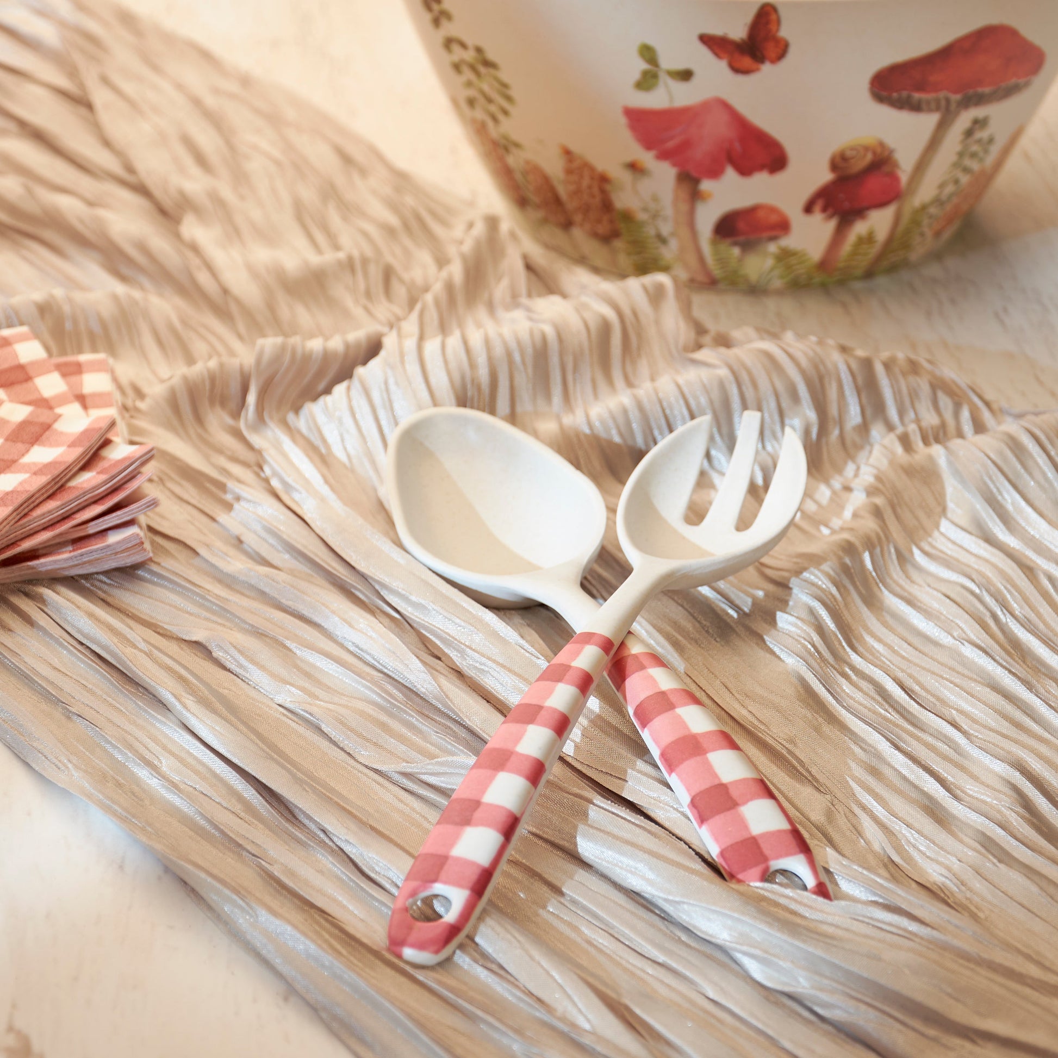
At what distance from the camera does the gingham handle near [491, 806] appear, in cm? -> Roughly 45.3 cm.
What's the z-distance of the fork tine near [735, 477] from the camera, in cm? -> The camera is 57.8 cm from the fork tine near [735, 477].
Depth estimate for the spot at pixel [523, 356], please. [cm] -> Its depth is about 65.6 cm.
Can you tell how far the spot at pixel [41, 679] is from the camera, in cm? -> Maybe 52.1 cm.
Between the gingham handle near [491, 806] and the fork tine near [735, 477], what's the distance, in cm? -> Approximately 18.5 cm.
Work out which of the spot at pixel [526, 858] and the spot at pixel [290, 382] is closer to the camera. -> It's the spot at pixel [526, 858].
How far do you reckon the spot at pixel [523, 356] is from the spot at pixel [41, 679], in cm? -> That's roughly 24.8 cm.
